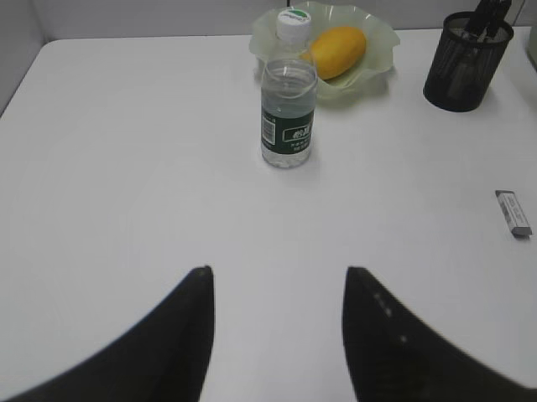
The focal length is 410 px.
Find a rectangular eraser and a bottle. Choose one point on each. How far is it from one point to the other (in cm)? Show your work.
Rectangular eraser: pixel (517, 222), depth ≈ 42.2 cm
Bottle: pixel (289, 73), depth ≈ 40.3 cm
Offset in the image plane ≈ 27.4 cm
Depth offset = 42.2 − 40.3 = 1.9 cm
Distance = √(offset in the image plane² + depth offset²) = √(27.4² + 1.9²) = 27.5 cm
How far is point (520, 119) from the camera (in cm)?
54.6
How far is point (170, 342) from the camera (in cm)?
7.9
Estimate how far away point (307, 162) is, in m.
0.491
